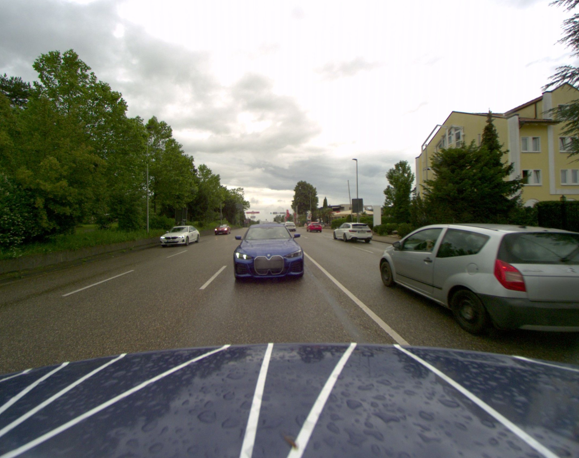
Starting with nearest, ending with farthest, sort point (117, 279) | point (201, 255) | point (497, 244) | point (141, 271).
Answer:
point (497, 244) → point (117, 279) → point (141, 271) → point (201, 255)

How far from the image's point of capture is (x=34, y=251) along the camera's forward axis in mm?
8667

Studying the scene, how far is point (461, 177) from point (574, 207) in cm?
677

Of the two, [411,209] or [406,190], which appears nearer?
[411,209]

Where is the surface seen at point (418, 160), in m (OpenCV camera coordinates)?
(19.09, -10.27, 37.98)

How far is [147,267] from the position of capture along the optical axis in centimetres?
941

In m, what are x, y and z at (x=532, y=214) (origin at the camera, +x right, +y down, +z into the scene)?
(14.01, -0.90, 15.39)

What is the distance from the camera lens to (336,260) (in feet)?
34.4

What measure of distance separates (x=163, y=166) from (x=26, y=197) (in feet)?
42.2

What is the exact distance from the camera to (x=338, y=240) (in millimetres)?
20274

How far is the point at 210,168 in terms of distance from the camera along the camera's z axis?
41803 millimetres

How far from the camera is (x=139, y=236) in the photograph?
1600 centimetres

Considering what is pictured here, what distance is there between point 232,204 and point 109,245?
5065 centimetres

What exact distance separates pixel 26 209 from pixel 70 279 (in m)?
3.48

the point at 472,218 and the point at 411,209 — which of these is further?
the point at 411,209

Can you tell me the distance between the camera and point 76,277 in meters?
7.96

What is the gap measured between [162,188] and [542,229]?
91.6ft

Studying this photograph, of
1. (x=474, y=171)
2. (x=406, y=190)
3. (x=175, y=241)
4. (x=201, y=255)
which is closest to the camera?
(x=201, y=255)

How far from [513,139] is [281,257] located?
29.5m

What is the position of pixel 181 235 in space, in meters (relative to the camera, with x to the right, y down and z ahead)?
(-7.78, 0.42, 17.03)

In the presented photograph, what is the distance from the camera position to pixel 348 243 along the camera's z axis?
1758 centimetres

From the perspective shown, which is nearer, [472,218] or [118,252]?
[118,252]

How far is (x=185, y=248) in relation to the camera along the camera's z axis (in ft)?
54.1
